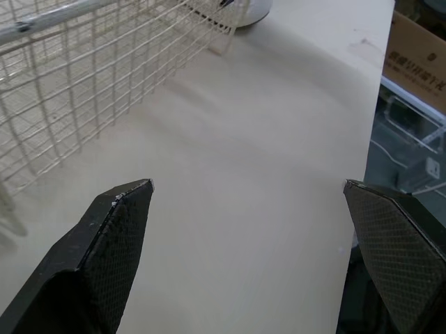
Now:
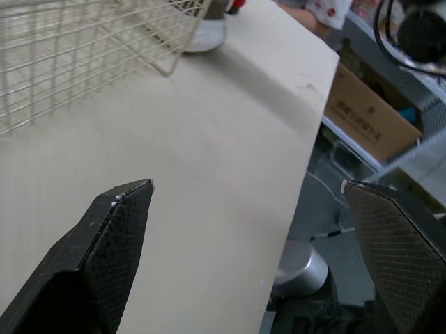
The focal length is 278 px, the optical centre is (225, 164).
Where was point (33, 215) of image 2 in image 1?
hidden
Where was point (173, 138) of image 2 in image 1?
[237, 118]
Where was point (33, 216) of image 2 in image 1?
hidden
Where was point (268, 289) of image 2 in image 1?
[347, 255]
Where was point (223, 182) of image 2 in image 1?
[290, 156]
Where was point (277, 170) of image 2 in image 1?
[342, 138]
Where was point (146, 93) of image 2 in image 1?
[205, 77]
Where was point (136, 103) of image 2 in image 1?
[198, 88]
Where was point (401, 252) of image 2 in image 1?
on the gripper
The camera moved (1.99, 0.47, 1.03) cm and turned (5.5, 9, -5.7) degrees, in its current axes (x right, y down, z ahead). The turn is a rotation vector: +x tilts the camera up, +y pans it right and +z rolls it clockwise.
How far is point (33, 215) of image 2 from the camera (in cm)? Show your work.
In image 1: hidden, so can't triangulate
Depth ≈ 15.7 cm
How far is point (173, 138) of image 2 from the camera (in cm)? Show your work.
In image 1: (237, 118)
Lens distortion: small
Corrected for the turn = (237, 118) rotated by (-5.5, -9, 5.7) degrees = (197, 144)
Disparity in x = 197 − 173 = 24 px
Pixels from centre = 197 − 225 = -28 px
Depth = (focal length × move right − pixels from centre × move ahead) / disparity = (278 × 1.99 − (-28) × 1.03) / 24 = (553.22 − (-28.84)) / 24 = 582.06 / 24 = 24.3 cm
